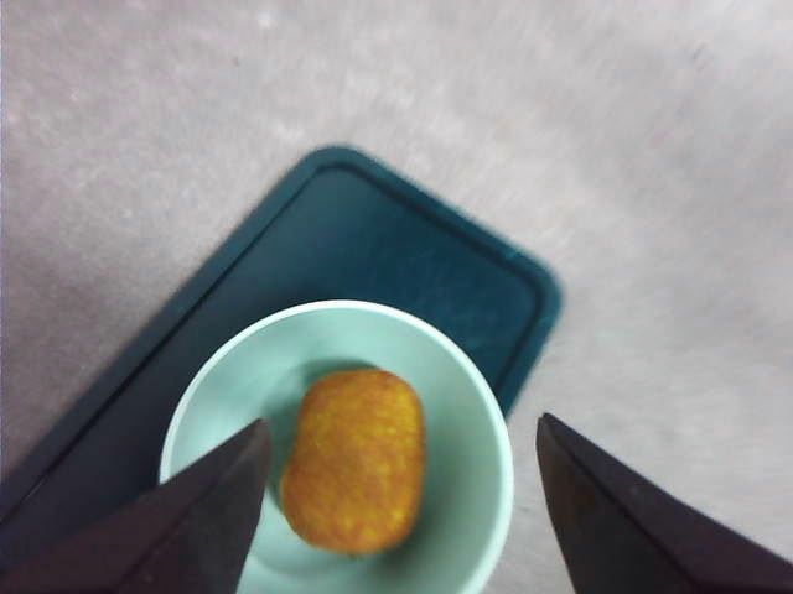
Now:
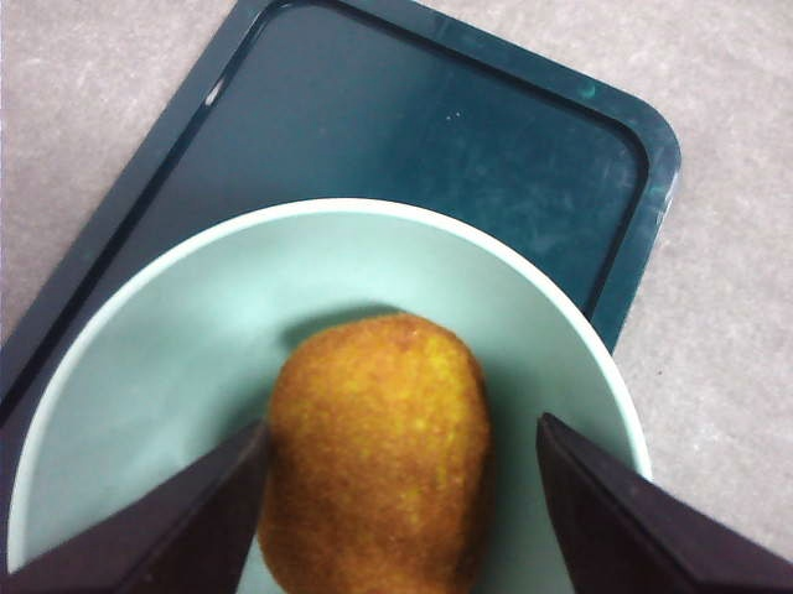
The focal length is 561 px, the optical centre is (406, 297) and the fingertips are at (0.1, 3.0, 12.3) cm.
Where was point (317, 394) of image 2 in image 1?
[333, 408]
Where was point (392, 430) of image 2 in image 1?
[376, 433]
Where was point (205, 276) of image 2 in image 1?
[267, 338]
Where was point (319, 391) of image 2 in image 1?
[334, 407]
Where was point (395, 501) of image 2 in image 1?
[375, 472]
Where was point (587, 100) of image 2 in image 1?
[510, 259]
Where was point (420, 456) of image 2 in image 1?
[390, 448]
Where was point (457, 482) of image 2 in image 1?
[411, 464]
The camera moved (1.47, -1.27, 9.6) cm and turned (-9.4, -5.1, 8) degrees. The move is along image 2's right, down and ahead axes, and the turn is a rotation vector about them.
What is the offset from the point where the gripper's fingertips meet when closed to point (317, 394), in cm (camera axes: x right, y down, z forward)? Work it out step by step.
In image 1: (333, 408)
Lens distortion: small
Corrected for the turn = (333, 408) rotated by (9.4, 5.1, -8) degrees = (394, 320)
Disparity in x = 394 − 317 = 77 px
Pixels from centre = 394 − 406 = -12 px
Depth = (focal length × move right − pixels from centre × move ahead) / disparity = (561 × 1.47 − (-12) × 9.6) / 77 = (824.67 − (-115.2)) / 77 = 939.87 / 77 = 12.2 cm
Right of the camera = (x − centre x) × depth / focal length = (317 − 406) × 12.2 / 561 = -1.9 cm
Down from the camera = (y − centre y) × depth / focal length = (394 − 297) × 12.2 / 561 = 2.1 cm
Offset = (right, down, depth) − fingertips = (-1.9, 2.1, 12.2) − (0.1, 3.0, 12.3) = (-2.0, -0.9, -0.1) cm
Is that point where the fingertips would close? maybe
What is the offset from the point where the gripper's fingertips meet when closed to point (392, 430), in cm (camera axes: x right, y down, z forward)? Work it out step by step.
In image 1: (376, 433)
Lens distortion: small
Corrected for the turn = (376, 433) rotated by (9.4, 5.1, -8) degrees = (438, 338)
Disparity in y = 338 − 430 = -92 px
Pixels from centre = 338 − 297 = 41 px
Depth = (focal length × move down − pixels from centre × move ahead) / disparity = (561 × (-1.27) − 41 × 9.6) / (-92) = (-712.47 − 393.6) / (-92) = -1106.07 / (-92) = 12.0 cm
Right of the camera = (x − centre x) × depth / focal length = (392 − 406) × 12.0 / 561 = -0.3 cm
Down from the camera = (y − centre y) × depth / focal length = (430 − 297) × 12.0 / 561 = 2.8 cm
Offset = (right, down, depth) − fingertips = (-0.3, 2.8, 12.0) − (0.1, 3.0, 12.3) = (-0.4, -0.2, -0.3) cm
Is that point where the fingertips would close? yes
